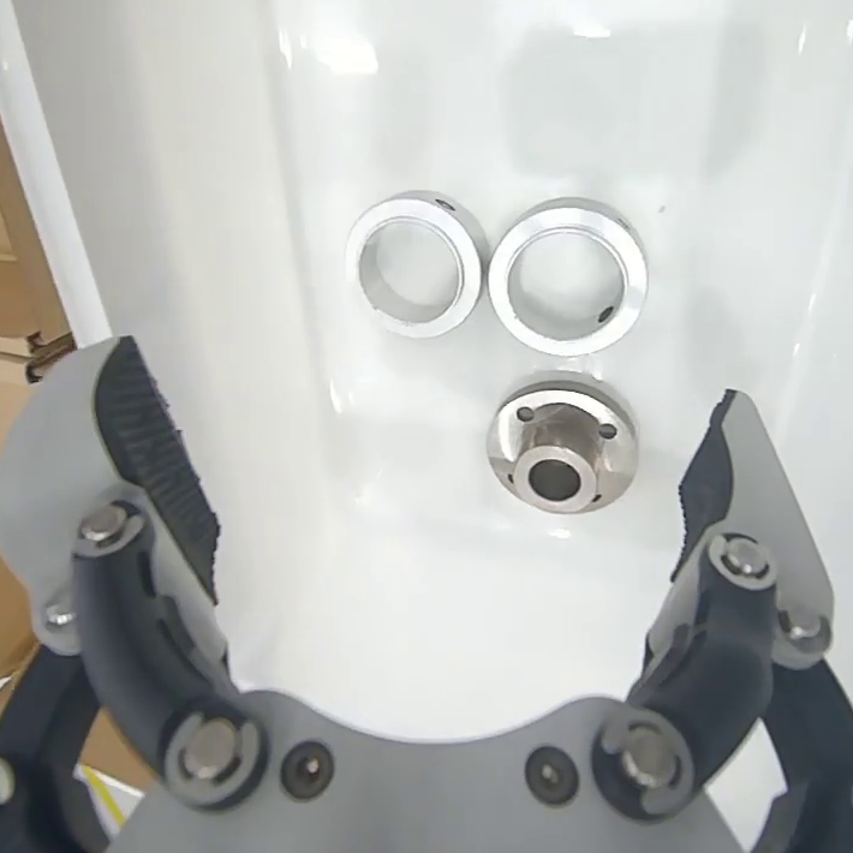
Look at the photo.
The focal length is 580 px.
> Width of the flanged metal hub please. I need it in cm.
approx. 5.7 cm
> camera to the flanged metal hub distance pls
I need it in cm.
approx. 19.7 cm
